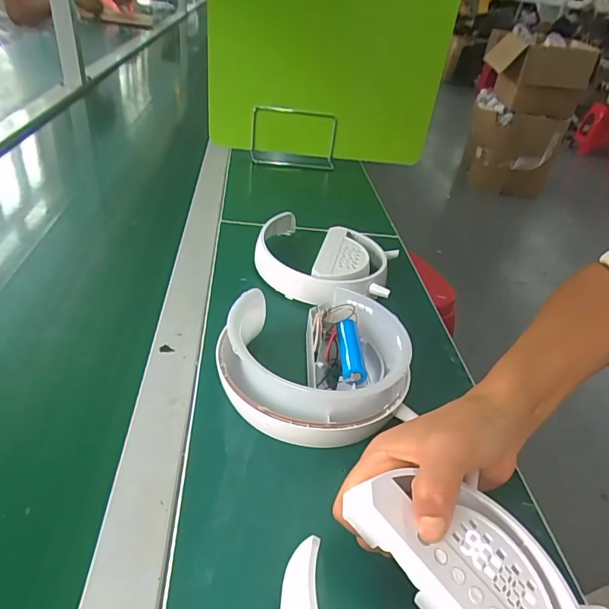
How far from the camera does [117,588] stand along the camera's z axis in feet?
0.732

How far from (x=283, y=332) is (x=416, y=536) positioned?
0.249m

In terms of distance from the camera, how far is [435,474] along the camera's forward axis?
0.208 m

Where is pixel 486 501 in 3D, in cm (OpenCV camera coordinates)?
(10.4, 11.2, 24.2)

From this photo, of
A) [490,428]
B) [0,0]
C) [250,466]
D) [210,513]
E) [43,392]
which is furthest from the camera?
[0,0]

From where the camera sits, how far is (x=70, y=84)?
1136 millimetres

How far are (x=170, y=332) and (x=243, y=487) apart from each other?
174mm

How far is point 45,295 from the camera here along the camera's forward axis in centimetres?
124.0

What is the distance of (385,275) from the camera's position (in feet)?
1.604

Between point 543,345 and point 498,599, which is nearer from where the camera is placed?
point 498,599

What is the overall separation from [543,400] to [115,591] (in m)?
0.281

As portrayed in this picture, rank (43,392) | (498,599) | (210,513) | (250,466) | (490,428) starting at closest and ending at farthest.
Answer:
1. (498,599)
2. (490,428)
3. (210,513)
4. (250,466)
5. (43,392)

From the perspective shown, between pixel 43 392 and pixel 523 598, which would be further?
pixel 43 392

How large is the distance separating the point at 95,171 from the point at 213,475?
1.137m

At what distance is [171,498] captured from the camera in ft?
0.900

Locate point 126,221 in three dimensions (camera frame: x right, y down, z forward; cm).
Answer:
(-49.9, -22.3, 131.8)

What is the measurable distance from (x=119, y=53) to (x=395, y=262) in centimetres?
251.3

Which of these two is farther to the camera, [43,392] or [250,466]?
[43,392]

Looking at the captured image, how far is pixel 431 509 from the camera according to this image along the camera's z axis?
206 millimetres

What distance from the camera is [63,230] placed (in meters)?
1.251

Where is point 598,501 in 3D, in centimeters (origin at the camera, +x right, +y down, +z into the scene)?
(85.9, 57.5, 123.4)

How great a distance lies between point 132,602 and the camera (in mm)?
219

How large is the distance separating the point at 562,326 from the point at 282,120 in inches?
27.50
